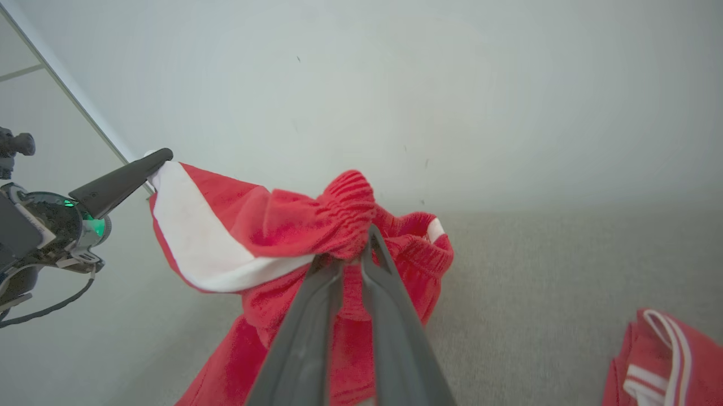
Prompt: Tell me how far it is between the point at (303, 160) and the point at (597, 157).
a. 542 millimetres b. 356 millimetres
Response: a. 542 millimetres

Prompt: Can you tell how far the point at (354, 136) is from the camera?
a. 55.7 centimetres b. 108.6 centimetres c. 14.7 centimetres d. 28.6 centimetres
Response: a. 55.7 centimetres

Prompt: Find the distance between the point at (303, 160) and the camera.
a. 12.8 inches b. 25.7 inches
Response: b. 25.7 inches

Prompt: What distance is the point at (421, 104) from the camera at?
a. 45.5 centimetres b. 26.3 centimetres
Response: a. 45.5 centimetres

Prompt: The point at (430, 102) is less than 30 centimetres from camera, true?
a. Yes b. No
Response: b. No

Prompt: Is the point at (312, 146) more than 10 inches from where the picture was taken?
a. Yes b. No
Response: a. Yes

